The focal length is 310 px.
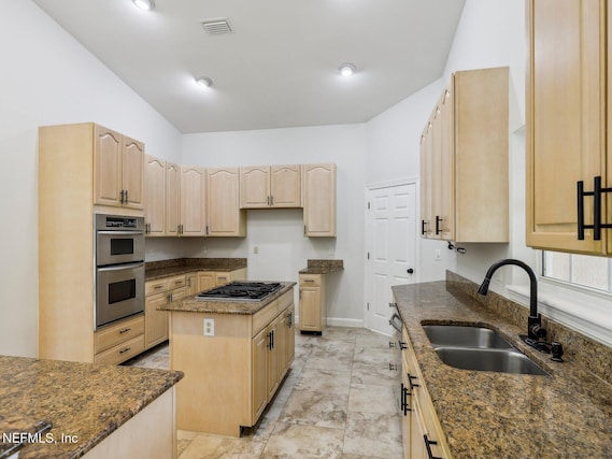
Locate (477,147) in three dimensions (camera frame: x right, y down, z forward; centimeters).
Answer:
(104, -50, 192)

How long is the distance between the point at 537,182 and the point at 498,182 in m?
0.99

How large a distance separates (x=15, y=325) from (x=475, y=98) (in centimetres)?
398

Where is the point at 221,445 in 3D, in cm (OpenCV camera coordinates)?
(-58, 148, 214)

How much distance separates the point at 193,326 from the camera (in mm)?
2247

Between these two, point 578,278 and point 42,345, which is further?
point 42,345

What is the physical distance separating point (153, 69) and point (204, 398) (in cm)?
375

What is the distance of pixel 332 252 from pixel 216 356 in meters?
3.00

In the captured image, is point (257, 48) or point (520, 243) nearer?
point (520, 243)

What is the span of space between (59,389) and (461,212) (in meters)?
2.04

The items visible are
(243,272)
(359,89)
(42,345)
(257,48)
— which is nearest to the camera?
(42,345)

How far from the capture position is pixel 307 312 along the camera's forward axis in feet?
14.6

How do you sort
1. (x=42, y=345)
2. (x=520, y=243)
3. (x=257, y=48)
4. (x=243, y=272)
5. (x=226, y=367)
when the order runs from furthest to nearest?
1. (x=243, y=272)
2. (x=257, y=48)
3. (x=42, y=345)
4. (x=226, y=367)
5. (x=520, y=243)

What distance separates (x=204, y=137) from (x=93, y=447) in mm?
5273

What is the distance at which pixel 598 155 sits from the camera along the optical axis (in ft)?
2.39

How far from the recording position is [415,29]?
10.1 ft

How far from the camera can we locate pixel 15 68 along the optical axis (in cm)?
270

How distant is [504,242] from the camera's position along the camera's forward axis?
192 centimetres

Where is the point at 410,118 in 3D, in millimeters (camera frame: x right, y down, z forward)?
(1355, -1441, 4071)

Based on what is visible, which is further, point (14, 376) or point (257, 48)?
point (257, 48)

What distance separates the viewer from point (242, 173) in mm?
4870

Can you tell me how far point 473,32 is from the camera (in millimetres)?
2518

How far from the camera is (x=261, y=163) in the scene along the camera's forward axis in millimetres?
5204
